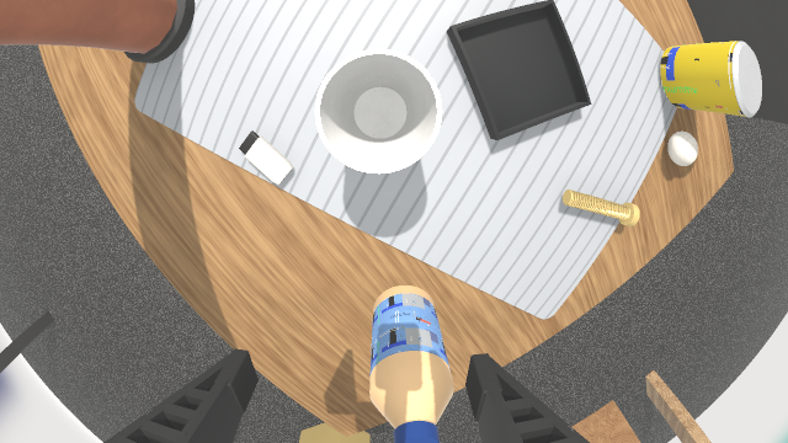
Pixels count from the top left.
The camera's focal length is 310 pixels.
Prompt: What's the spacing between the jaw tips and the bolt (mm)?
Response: 286 mm

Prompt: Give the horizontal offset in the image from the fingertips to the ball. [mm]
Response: 325 mm right

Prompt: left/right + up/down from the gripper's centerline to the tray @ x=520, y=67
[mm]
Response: 123 mm right and 124 mm up

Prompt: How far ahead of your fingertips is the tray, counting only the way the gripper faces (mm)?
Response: 196 mm

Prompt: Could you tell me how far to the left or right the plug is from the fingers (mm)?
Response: 95 mm left

